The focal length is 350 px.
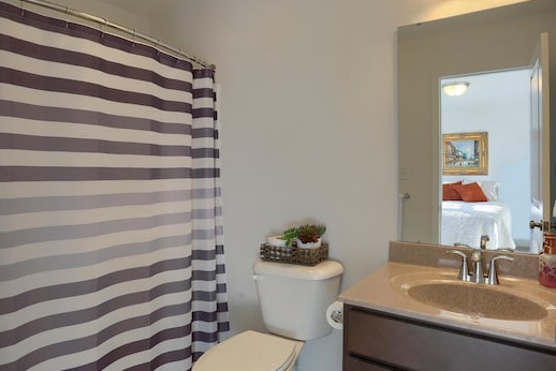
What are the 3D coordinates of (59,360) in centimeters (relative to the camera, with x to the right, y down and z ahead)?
(-91, 73, 145)

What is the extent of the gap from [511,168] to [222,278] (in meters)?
1.62

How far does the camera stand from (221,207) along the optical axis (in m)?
2.20

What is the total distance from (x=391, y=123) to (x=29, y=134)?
1552 millimetres

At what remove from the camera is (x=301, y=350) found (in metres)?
1.79

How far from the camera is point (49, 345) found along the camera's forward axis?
1.42m

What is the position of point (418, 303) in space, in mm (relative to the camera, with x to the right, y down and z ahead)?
(451, 382, 1166)

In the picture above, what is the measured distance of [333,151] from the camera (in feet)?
5.98

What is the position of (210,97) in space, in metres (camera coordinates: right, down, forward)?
(-0.41, -0.54, 2.08)

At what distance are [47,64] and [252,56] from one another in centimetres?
109

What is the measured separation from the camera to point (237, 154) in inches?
84.5

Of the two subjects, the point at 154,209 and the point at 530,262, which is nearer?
the point at 530,262

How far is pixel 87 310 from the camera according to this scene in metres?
1.51

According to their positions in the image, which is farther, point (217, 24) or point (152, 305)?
point (217, 24)

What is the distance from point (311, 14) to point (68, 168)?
1430 millimetres

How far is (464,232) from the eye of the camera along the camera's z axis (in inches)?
61.2

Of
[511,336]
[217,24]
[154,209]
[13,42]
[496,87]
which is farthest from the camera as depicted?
[217,24]

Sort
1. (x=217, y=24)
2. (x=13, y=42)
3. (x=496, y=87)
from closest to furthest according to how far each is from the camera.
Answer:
1. (x=13, y=42)
2. (x=496, y=87)
3. (x=217, y=24)

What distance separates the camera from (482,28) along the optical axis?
4.86ft

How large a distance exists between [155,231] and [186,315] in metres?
0.54

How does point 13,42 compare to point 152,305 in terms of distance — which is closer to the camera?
point 13,42

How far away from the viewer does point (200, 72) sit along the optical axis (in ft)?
6.70

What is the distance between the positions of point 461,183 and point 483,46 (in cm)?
59
